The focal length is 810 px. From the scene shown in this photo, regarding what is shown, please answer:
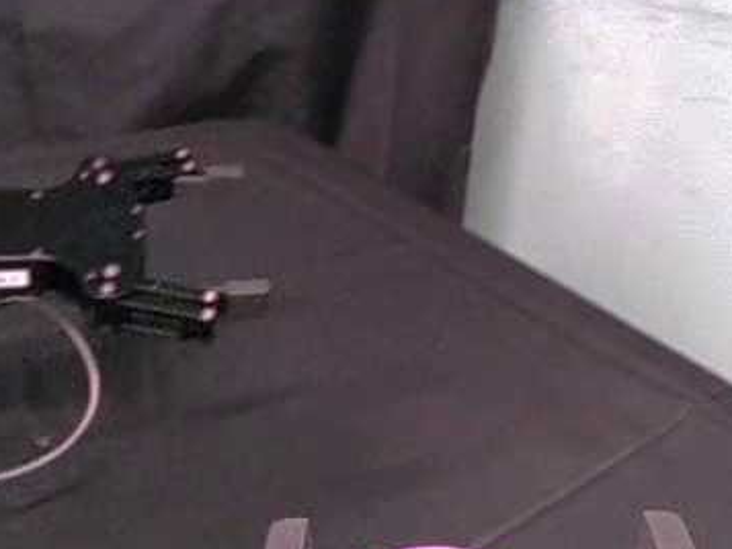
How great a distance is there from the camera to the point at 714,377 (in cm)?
48.7

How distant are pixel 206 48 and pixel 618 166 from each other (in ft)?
1.437

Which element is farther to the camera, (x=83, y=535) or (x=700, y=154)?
(x=700, y=154)

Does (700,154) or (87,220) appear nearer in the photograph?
(87,220)

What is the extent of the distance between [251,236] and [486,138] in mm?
472

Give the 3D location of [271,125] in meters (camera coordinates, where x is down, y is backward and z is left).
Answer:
(-0.154, -0.851, 0.097)

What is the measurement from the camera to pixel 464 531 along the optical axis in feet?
1.231

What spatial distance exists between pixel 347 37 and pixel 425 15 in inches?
3.36

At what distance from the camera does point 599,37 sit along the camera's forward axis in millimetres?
829

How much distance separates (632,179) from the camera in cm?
83.4

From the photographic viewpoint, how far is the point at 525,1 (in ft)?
2.963

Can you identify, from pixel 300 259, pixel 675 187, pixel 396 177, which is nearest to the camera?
pixel 300 259

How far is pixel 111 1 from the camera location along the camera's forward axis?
754mm

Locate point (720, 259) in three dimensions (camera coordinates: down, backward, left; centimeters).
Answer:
(-1.5, -76.5, -34.6)

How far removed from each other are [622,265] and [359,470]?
0.557m

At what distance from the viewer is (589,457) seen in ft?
1.385

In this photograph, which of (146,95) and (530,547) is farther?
(146,95)

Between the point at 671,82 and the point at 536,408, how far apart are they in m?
0.453

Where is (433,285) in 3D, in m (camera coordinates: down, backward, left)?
(0.008, -0.576, -0.049)

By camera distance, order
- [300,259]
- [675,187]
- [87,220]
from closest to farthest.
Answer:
1. [87,220]
2. [300,259]
3. [675,187]

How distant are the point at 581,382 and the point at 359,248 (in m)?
0.213

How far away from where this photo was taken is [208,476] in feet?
1.321

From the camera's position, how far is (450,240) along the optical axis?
0.639m
